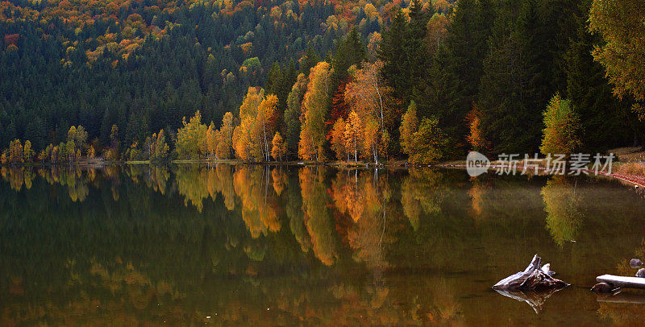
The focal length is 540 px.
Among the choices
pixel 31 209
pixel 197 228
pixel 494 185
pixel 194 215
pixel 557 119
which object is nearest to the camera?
pixel 197 228

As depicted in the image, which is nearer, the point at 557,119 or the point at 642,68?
the point at 642,68

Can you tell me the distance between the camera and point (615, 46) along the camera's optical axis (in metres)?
28.1

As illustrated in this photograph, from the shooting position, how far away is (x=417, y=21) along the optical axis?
67562mm

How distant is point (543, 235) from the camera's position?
563 inches

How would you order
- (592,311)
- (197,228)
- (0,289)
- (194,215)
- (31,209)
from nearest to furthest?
(592,311) → (0,289) → (197,228) → (194,215) → (31,209)

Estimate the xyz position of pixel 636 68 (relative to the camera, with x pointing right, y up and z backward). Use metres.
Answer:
(16.09, 4.85, -27.73)

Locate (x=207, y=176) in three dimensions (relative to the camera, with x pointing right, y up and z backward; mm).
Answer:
(-11130, -1289, -52438)

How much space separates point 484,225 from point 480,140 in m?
40.2

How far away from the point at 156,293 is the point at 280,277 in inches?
94.9

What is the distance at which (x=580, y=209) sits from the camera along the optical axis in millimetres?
19047

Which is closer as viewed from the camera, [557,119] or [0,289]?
[0,289]

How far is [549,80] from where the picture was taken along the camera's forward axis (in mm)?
53688

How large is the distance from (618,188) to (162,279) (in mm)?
23957

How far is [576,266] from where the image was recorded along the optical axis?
10.9 m

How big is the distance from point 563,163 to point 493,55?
14898mm

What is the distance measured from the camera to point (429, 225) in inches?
648

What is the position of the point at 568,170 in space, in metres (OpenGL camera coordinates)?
(18.77, -0.52, -41.38)

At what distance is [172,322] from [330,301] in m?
2.58

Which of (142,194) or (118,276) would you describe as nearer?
(118,276)

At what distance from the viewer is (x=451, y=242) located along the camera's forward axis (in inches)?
539

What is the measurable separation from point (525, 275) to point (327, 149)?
219ft

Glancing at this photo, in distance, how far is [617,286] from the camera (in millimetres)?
9180
